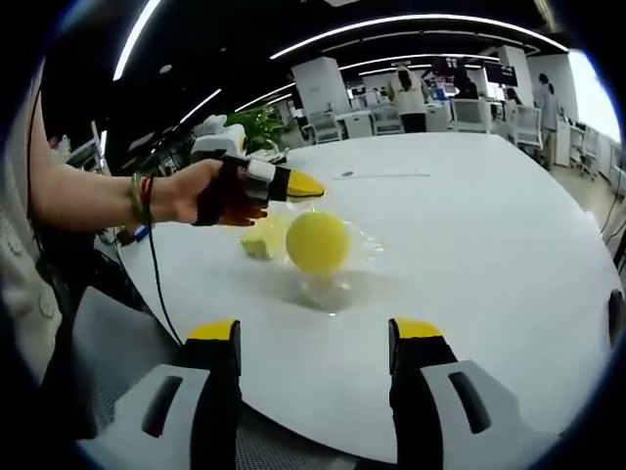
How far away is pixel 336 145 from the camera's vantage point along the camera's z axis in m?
1.037

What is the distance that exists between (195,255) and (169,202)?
32.1 cm

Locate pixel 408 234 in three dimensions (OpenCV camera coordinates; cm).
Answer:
(15.2, 0.4, 31.2)

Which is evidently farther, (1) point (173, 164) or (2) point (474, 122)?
(1) point (173, 164)

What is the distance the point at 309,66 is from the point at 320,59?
1.208ft

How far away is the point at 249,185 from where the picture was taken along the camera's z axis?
0.776 ft

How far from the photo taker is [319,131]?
3.261 m

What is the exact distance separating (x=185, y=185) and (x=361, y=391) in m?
0.292

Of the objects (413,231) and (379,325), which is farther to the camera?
(413,231)

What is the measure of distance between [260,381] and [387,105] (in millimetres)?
3476

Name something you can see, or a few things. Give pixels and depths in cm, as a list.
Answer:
- round yellow silicone block (316, 240): 24.6 cm
- white table (469, 255): 23.2 cm
- green plant (256, 119): 74.0 cm

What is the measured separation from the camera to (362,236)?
0.345 metres

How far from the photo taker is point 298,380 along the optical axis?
0.174 m

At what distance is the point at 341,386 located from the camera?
6.23 inches

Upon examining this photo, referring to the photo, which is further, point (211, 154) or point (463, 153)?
point (463, 153)

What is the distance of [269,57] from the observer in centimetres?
334.9

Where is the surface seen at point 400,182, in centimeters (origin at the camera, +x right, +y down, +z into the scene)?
(21.3, -12.2, 47.2)

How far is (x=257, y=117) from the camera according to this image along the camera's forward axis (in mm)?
745
